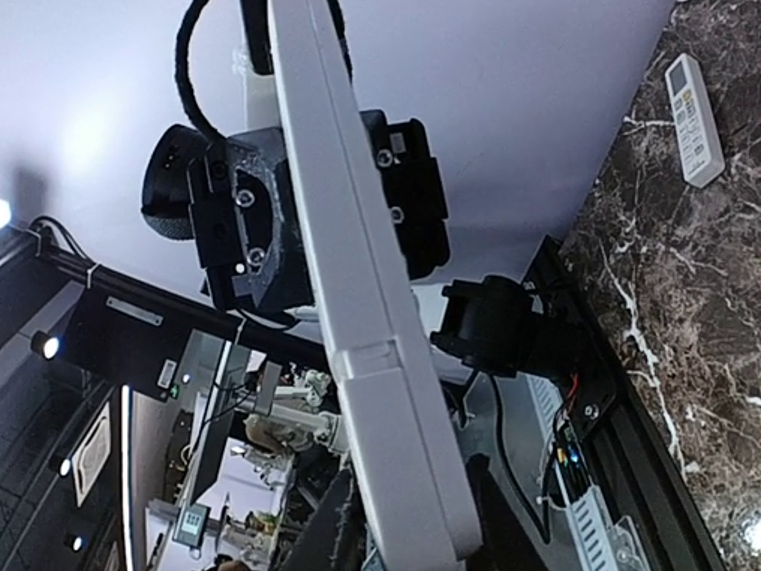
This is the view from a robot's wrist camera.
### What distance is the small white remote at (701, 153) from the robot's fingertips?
15.4 in

